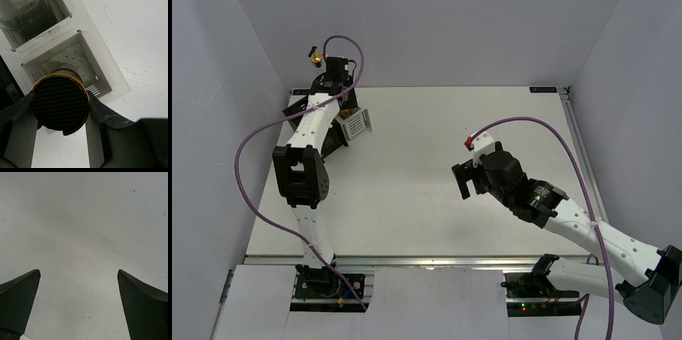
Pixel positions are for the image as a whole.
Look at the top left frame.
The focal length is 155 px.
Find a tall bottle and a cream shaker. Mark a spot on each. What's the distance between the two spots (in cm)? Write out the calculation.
Tall bottle: pixel (59, 104), depth ≈ 12.0 cm
Cream shaker: pixel (4, 0), depth ≈ 10.7 cm
Gap in the image plane ≈ 8.4 cm
Depth gap = 12.0 − 10.7 = 1.3 cm
Distance = √(gap in the image plane² + depth gap²) = √(8.4² + 1.3²) = 8.5 cm
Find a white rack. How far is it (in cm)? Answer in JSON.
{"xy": [112, 86], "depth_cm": 16.9}
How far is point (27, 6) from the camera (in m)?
0.132
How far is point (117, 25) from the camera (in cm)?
28.8
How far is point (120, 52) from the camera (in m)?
0.292
